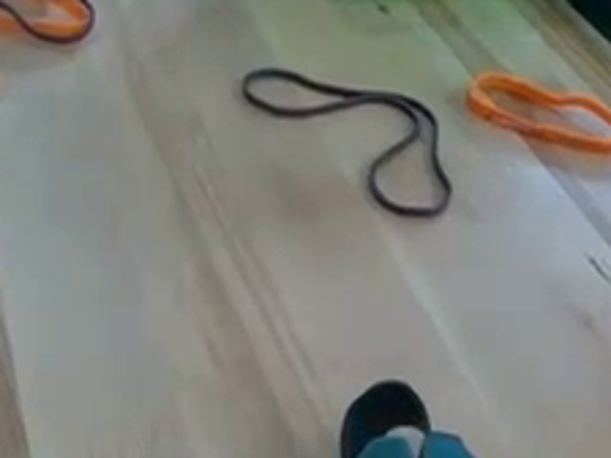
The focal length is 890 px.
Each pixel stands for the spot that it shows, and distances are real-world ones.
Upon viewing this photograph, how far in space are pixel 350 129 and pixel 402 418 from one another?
165 millimetres

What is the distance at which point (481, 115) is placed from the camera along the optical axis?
0.40 metres

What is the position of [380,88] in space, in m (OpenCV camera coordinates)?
(0.034, -0.062, 0.406)

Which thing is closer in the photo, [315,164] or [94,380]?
[94,380]

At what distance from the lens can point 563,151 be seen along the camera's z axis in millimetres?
387

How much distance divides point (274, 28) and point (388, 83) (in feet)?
0.21

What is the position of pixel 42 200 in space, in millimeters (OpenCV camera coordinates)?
(-93, -9, 320)

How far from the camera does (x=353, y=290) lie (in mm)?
305

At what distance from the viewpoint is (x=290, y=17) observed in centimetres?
44.4

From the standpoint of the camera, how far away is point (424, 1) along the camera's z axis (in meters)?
0.48

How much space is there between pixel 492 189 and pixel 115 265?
15.4cm

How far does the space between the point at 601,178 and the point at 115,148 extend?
7.87 inches

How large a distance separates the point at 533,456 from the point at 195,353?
0.11 m

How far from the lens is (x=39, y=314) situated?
27.9 centimetres

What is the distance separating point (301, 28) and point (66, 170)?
0.504ft

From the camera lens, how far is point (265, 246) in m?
0.32

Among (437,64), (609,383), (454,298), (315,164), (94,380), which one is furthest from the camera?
(437,64)

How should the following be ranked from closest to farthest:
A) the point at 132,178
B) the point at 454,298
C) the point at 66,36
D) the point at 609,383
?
the point at 609,383 → the point at 454,298 → the point at 132,178 → the point at 66,36

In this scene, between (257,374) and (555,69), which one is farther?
(555,69)

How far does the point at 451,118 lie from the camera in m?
0.40

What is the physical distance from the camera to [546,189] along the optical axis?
364 mm

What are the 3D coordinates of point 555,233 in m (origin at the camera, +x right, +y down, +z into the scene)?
(0.097, 0.002, 0.343)

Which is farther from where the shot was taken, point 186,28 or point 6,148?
point 186,28
